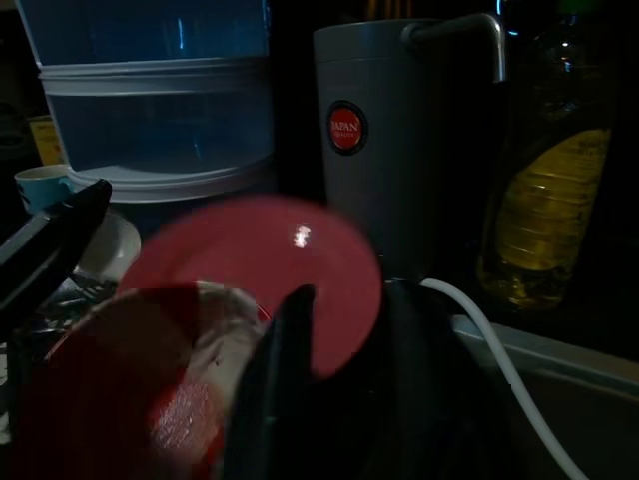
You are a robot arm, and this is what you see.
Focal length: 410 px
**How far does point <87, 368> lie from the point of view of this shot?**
I'd say 8.3 inches.

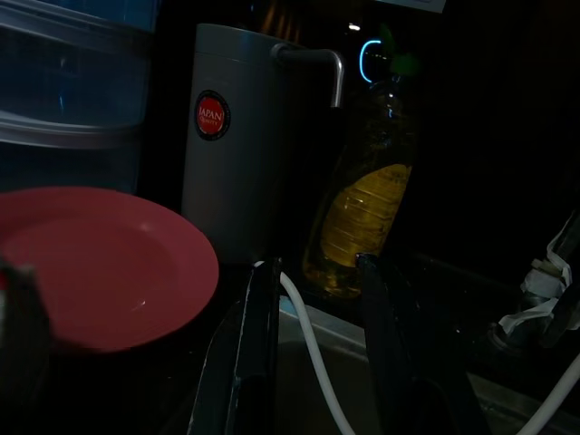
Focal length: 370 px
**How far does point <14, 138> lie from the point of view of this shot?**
I'd say 13.4 inches.

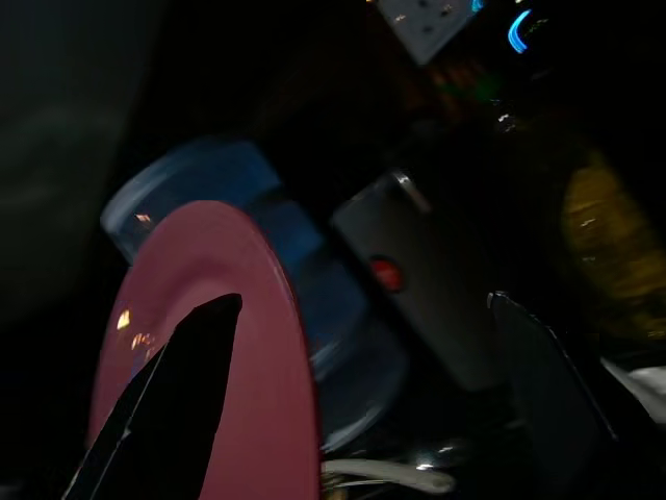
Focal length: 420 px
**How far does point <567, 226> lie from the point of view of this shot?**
I'd say 14.6 inches.

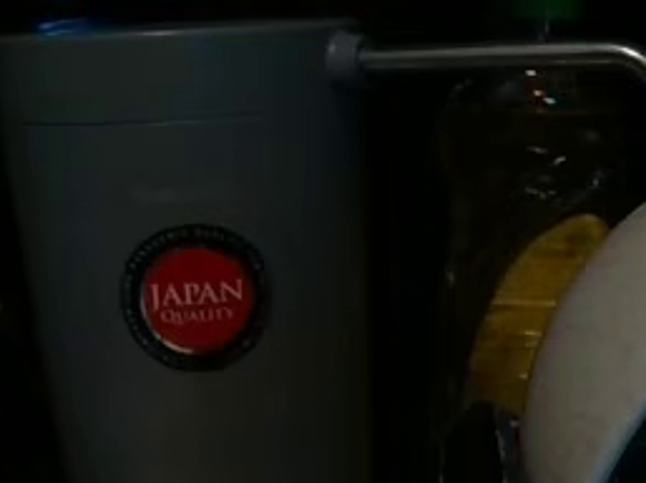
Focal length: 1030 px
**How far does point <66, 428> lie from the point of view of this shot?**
I'd say 14.2 inches.

